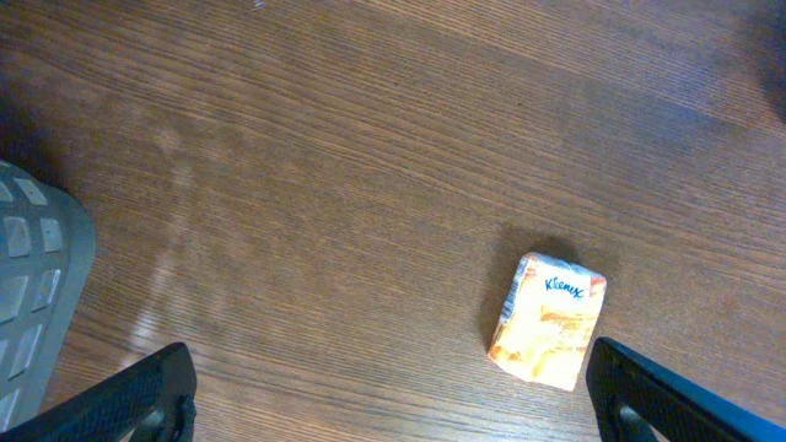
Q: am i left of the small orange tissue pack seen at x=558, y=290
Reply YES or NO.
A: YES
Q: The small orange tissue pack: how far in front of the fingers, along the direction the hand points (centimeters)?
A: The fingertips would draw level with the small orange tissue pack after a forward move of 13.4 centimetres.
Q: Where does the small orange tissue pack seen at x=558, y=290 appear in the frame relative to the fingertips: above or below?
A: The small orange tissue pack seen at x=558, y=290 appears above the fingertips in the frame.
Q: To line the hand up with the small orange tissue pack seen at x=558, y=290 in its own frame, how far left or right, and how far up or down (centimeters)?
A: To line the gripper up with the small orange tissue pack seen at x=558, y=290 in its own frame, it should move 10.3 centimetres right and 7.5 centimetres down.
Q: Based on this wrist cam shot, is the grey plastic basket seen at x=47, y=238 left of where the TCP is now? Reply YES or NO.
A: YES
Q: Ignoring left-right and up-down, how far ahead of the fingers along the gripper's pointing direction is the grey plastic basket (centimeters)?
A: The remaining forward travel before the fingers are even with the grey plastic basket is 10.7 centimetres.
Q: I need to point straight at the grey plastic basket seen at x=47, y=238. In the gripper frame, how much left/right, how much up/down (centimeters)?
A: To line the gripper up with the grey plastic basket seen at x=47, y=238 in its own frame, it should move 17.8 centimetres left and 2.5 centimetres down.
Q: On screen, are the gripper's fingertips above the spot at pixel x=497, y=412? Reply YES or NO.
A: YES.
